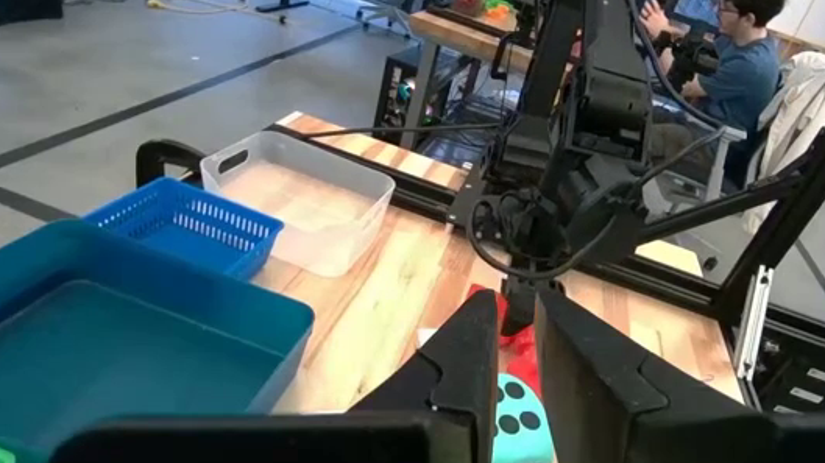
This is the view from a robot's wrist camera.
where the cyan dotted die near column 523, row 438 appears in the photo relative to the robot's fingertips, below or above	below
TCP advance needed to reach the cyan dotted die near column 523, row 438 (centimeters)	20.3
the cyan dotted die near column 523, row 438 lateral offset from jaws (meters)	0.025 to the right
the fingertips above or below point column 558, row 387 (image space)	above
